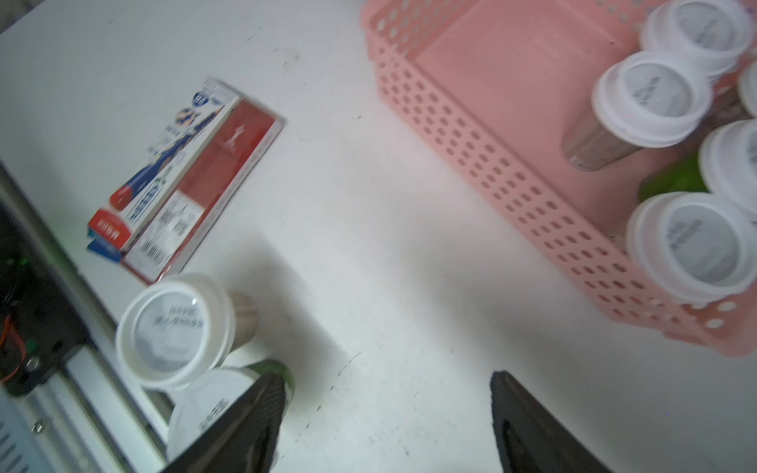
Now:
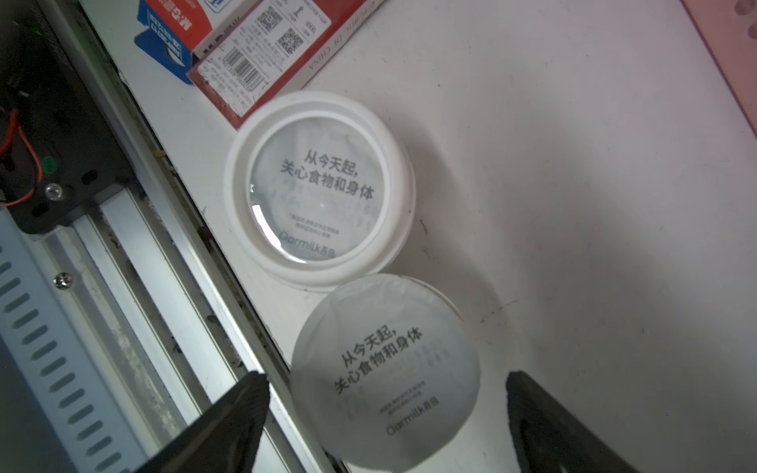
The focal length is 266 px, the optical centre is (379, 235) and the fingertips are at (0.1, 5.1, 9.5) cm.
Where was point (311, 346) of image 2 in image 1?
[179, 424]
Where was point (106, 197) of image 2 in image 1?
[70, 356]
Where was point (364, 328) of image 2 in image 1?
[210, 404]
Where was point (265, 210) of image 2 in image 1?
[147, 349]
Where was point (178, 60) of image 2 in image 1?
[113, 255]
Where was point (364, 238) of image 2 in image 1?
[197, 351]
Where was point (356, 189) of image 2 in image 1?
[195, 323]
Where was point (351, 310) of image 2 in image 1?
[199, 395]
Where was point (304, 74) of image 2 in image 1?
[193, 243]
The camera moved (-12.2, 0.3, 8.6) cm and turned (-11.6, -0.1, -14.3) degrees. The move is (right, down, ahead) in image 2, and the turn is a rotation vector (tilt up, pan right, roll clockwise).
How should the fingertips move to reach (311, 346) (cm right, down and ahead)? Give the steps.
In image 1: (179, 424)
Lens distortion: small
Corrected for the turn = (179, 424) rotated by (11.6, 0.1, 14.3) degrees = (168, 305)
Parallax in x = 168 − 311 = -143 px
Pixels from centre = 168 − 379 = -211 px
Depth = (focal length × move right − pixels from centre × move ahead) / parallax = (266 × (-12.2) − (-211) × 8.6) / (-143) = (-3245.2 − (-1814.6)) / (-143) = -1430.6 / (-143) = 10.0 cm
Right of the camera ≈ -2.6 cm
Down from the camera ≈ 3.9 cm
From the fingertips = (right, down, depth) − fingertips = (-2.6, 3.9, 10.0) − (0.1, 5.1, 9.5) = (-2.7, -1.2, 0.5) cm
Between the fingers? maybe
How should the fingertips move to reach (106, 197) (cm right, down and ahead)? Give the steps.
In image 1: (70, 356)
Lens distortion: small
Corrected for the turn = (70, 356) rotated by (11.6, 0.1, 14.3) degrees = (70, 222)
Parallax in x = 70 − 106 = -36 px
Pixels from centre = 70 − 379 = -309 px
Depth = (focal length × move right − pixels from centre × move ahead) / parallax = (266 × (-12.2) − (-309) × 8.6) / (-36) = (-3245.2 − (-2657.4)) / (-36) = -587.8 / (-36) = 16.3 cm
Right of the camera ≈ -16.9 cm
Down from the camera ≈ -2.2 cm
From the fingertips = (right, down, depth) − fingertips = (-16.9, -2.2, 16.3) − (0.1, 5.1, 9.5) = (-17.0, -7.3, 6.8) cm
Between the fingers? no
